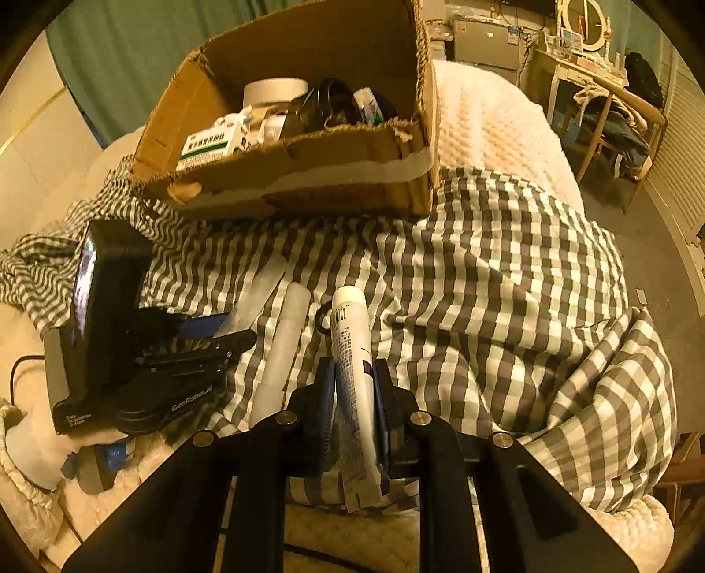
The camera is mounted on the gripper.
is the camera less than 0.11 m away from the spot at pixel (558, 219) Nope
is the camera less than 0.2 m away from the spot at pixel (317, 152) Yep
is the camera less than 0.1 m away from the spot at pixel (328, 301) Nope
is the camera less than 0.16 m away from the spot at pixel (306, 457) Yep
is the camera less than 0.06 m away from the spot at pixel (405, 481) Nope
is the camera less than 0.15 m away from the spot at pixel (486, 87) Nope
